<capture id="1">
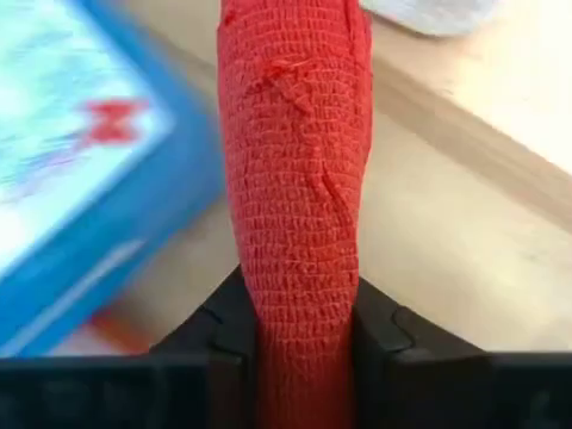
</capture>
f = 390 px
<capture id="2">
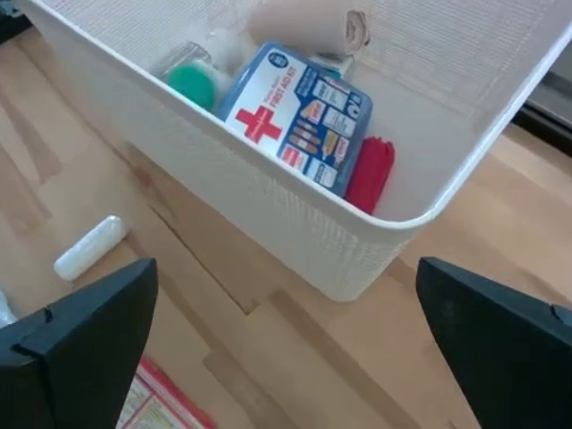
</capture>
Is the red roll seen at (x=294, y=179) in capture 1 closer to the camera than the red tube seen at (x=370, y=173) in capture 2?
yes
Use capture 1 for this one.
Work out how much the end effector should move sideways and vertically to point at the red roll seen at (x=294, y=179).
0.4 cm left, 3.6 cm up
